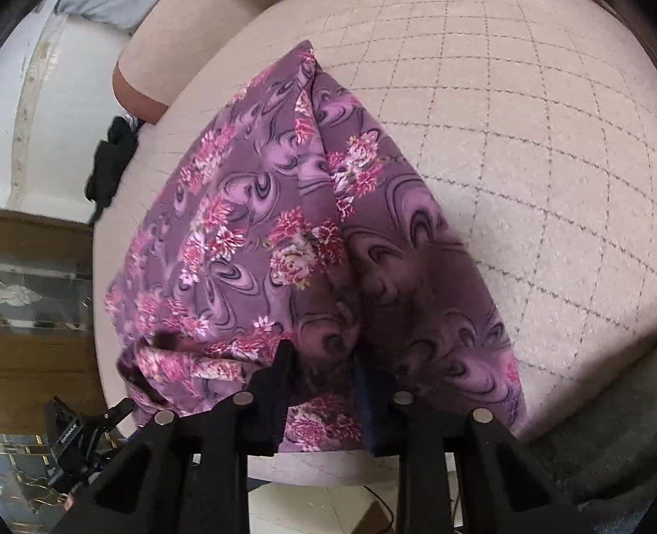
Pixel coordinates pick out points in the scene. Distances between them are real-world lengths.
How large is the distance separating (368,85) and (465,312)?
16.3cm

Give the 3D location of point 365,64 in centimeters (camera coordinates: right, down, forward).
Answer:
(3.1, -16.1, 16.3)

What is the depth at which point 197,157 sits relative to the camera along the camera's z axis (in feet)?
0.714

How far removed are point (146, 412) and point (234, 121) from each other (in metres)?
0.316

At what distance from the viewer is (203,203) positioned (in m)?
0.189

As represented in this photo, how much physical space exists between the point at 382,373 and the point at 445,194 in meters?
0.091

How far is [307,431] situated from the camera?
0.139 meters

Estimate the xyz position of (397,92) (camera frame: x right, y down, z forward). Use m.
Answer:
(0.046, -0.116, 0.145)

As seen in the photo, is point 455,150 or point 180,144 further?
point 180,144

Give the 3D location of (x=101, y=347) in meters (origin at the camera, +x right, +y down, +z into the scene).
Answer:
(-0.612, 0.208, 0.494)

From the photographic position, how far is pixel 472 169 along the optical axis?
11.5 centimetres

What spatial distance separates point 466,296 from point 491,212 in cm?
4.4

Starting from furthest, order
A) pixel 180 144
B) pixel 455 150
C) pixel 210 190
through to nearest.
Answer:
pixel 180 144 > pixel 210 190 > pixel 455 150

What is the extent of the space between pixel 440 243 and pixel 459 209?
2.4 centimetres

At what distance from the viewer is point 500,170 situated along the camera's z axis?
107 mm

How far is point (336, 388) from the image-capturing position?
129mm

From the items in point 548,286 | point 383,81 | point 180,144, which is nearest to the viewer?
point 548,286

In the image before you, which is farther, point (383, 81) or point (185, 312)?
point (185, 312)

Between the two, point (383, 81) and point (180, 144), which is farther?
point (180, 144)

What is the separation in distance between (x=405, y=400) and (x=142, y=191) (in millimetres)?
524

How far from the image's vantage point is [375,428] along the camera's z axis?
0.066 meters

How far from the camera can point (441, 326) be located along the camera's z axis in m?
0.109

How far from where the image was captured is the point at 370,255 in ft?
0.419
